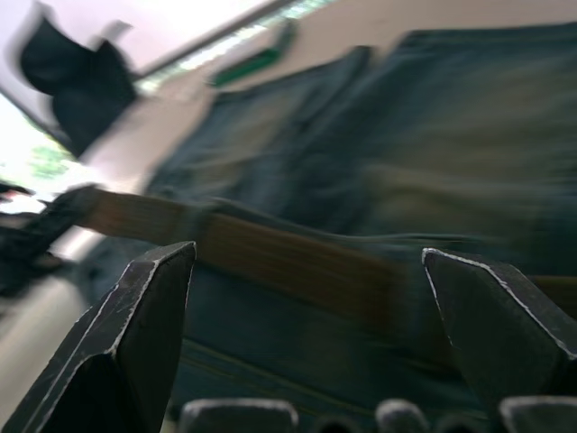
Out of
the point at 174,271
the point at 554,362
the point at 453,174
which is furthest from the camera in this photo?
the point at 453,174

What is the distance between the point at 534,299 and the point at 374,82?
313 millimetres

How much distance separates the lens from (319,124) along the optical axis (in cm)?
34.7

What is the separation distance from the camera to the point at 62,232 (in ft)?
0.842

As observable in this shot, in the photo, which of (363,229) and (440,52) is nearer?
(363,229)

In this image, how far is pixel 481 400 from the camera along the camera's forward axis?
7.5 cm

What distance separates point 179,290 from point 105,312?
0.024 meters

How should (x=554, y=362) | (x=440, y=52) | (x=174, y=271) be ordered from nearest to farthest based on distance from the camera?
(x=554, y=362) < (x=174, y=271) < (x=440, y=52)

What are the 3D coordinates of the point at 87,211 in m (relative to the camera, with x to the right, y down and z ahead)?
(-0.157, -0.002, 0.272)

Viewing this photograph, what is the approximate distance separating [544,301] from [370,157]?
0.205 m

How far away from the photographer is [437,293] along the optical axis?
3.88 inches

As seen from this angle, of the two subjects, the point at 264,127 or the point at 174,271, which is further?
the point at 264,127

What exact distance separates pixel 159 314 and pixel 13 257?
253mm

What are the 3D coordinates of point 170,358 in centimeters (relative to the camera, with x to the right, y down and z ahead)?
(-2.6, 3.1, 7.7)

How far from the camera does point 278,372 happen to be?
176mm

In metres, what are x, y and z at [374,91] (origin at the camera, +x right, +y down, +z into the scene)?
(0.080, -0.115, 0.329)

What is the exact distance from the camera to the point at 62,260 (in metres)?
0.275

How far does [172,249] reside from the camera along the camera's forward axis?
0.292ft

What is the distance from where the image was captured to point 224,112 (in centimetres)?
54.8

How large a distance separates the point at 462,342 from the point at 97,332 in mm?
78

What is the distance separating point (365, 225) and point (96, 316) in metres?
0.177

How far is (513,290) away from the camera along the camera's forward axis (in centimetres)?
6.9

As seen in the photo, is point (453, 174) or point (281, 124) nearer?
point (453, 174)
